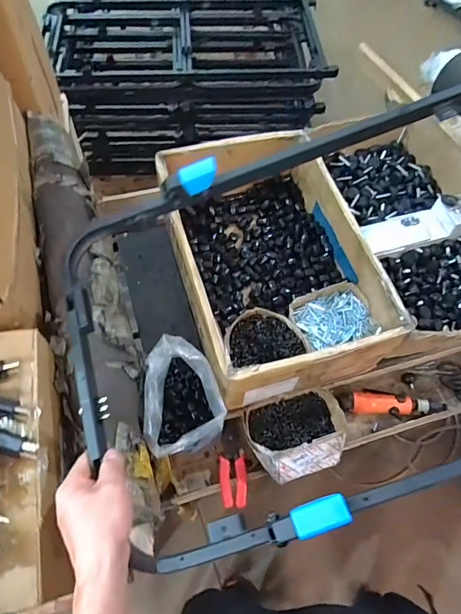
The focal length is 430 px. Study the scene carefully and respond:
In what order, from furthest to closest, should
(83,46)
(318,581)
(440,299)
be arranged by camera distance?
(83,46) > (318,581) > (440,299)

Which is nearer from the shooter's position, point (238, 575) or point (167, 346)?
point (167, 346)

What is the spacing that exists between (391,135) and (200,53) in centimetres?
150.8

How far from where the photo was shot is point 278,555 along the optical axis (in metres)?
1.248

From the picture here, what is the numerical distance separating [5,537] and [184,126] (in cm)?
159.3

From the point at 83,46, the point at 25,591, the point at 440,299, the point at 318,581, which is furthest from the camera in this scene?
the point at 83,46

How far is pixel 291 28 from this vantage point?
6.281 feet

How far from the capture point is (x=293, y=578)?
48.12 inches

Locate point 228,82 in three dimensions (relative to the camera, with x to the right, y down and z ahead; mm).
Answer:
(-7, -872, 1671)

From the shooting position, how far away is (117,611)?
0.392 metres

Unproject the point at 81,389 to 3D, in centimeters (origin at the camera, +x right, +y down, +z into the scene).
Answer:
(-19.5, 10.7, 55.0)

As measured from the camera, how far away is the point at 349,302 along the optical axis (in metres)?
0.874

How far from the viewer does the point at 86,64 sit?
196.2 centimetres

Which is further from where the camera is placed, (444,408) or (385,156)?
(385,156)

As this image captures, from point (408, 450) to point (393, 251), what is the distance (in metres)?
0.805

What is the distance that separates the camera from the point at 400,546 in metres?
1.437

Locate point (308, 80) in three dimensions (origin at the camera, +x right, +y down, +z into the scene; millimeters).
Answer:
(301, -874, 1662)

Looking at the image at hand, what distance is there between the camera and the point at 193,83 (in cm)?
158.2

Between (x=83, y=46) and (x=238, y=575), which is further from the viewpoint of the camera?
(x=83, y=46)

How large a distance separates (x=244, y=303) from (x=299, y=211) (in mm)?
283

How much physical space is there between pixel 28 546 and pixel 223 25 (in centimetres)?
230.6

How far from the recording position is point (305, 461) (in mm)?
741

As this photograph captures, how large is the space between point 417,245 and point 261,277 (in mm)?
365
